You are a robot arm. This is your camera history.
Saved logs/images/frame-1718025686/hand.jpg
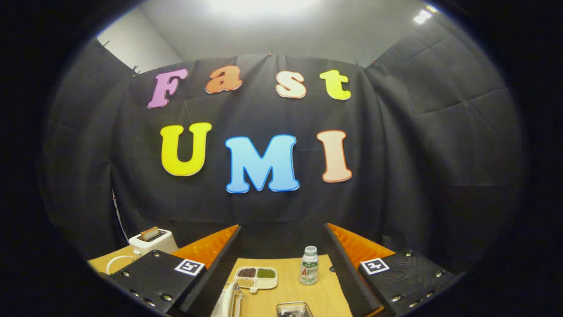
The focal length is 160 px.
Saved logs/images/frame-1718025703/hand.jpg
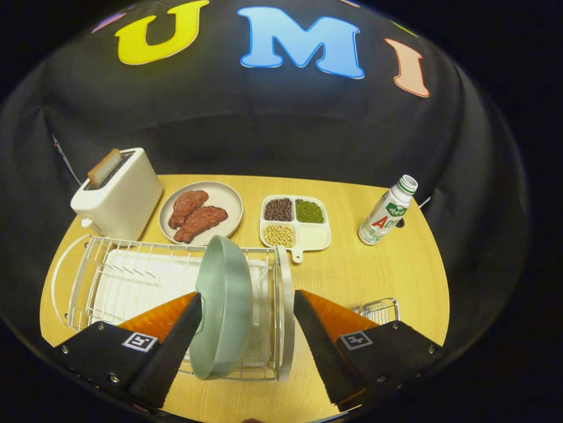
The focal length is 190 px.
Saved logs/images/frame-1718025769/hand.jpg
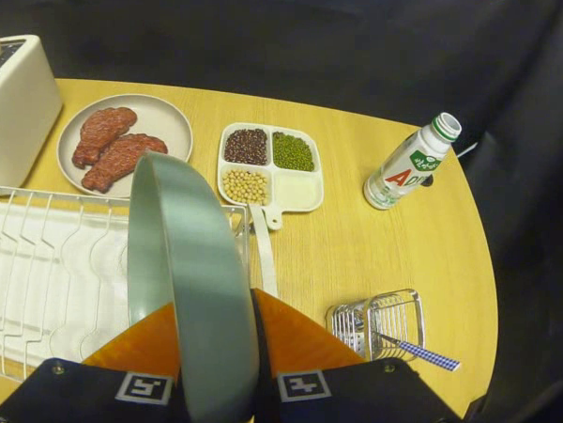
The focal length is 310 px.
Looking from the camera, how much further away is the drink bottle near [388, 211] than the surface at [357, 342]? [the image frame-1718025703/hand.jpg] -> 0.266 meters
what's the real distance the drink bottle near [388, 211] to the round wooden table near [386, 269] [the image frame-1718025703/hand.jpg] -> 0.161 meters
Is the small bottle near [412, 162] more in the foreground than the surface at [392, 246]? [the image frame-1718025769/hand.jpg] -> yes
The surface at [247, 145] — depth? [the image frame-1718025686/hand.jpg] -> 0.759 meters
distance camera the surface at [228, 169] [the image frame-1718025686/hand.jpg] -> 0.733 meters
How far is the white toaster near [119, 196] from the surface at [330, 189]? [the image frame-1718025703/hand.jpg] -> 0.532 meters
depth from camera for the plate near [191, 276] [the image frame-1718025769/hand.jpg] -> 0.089 meters
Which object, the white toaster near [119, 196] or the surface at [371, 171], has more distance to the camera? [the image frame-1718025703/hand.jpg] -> the surface at [371, 171]
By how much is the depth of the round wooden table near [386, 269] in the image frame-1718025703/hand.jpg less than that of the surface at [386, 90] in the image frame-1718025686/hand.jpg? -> 0.406 meters
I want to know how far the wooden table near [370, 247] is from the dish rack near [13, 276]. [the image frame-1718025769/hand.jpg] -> 0.479 meters
